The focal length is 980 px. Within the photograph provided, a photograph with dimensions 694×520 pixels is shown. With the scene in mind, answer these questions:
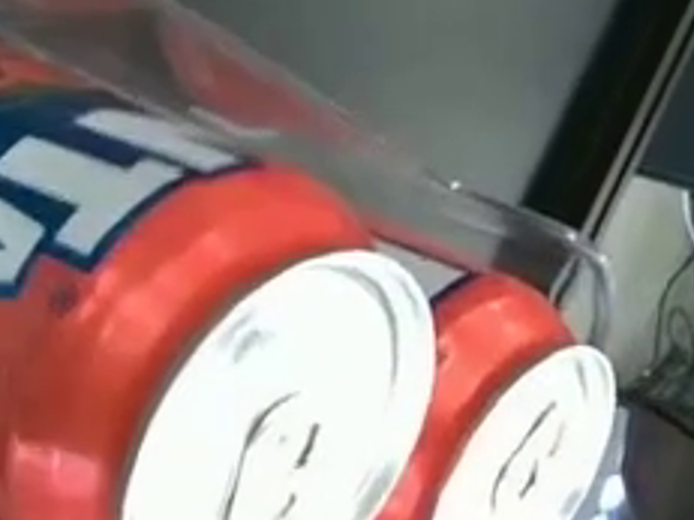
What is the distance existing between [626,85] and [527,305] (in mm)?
263

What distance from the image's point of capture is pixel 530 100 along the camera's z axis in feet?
1.250

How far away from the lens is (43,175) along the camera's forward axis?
12.1cm

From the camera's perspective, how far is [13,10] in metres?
0.213

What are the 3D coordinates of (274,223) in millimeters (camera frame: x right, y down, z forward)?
(-9, -4, 117)

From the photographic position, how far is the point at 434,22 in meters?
0.322

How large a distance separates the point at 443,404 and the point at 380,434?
0.028 meters

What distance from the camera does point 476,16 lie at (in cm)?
33.7

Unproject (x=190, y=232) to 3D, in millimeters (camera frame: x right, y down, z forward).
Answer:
(-18, -3, 112)

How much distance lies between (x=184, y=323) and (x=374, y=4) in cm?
21.0

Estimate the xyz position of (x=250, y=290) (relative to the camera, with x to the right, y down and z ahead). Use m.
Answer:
(-0.011, 0.003, 0.110)

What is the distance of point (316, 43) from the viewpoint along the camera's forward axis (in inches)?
11.26

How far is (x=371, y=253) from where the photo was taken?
0.122 meters

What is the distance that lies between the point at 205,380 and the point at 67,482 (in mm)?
20

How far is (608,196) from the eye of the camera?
16.65 inches

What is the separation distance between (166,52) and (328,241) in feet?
0.475

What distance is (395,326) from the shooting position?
0.427 ft
